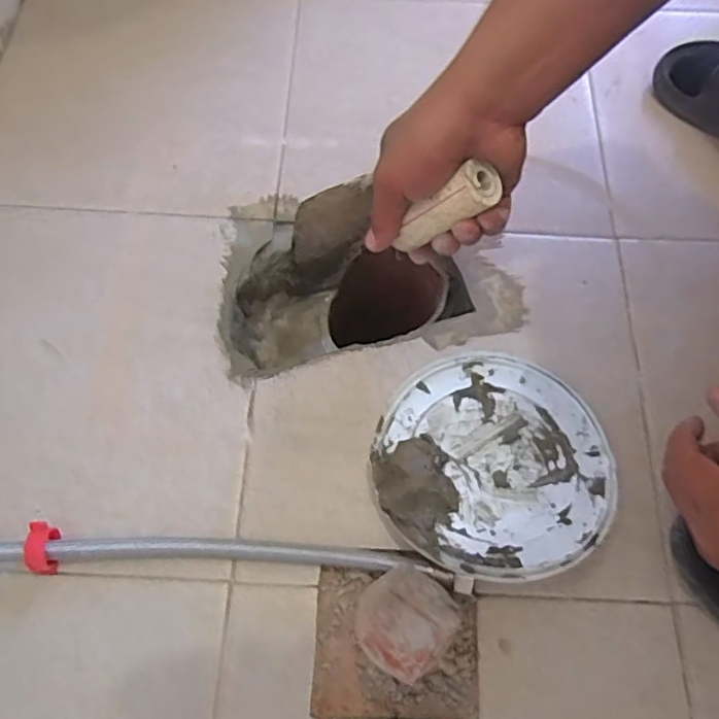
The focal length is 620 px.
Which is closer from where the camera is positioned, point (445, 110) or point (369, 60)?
point (445, 110)

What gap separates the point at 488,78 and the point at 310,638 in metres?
0.360

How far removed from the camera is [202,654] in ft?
1.309

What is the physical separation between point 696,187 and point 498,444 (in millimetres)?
333

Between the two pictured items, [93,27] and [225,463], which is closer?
[225,463]

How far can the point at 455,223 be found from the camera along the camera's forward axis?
0.395 metres

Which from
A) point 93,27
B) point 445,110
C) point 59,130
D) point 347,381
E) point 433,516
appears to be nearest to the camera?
point 445,110

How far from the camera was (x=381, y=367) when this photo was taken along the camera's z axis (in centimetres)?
48.0

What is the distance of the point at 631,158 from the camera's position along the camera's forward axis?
1.946ft

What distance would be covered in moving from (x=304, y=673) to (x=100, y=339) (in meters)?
0.293

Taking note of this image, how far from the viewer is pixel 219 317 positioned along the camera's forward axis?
49.9 centimetres

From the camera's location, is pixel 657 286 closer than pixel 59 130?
Yes

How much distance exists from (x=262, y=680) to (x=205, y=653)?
41 millimetres

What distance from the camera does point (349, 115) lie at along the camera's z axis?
1.906ft

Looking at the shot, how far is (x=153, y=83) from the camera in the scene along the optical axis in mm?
615

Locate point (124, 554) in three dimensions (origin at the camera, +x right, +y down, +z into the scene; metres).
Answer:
(-0.159, 0.132, 0.415)

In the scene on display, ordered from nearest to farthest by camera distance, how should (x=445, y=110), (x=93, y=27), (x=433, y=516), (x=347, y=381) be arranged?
(x=445, y=110) < (x=433, y=516) < (x=347, y=381) < (x=93, y=27)

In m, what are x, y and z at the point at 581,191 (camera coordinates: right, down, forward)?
(0.204, -0.154, 0.565)

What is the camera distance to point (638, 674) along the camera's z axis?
0.402 meters

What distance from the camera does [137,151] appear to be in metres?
0.569

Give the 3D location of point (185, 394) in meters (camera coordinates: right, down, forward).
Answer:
(-0.134, 0.027, 0.475)

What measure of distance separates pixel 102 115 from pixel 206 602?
1.499ft

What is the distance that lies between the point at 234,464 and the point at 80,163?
32.2 cm
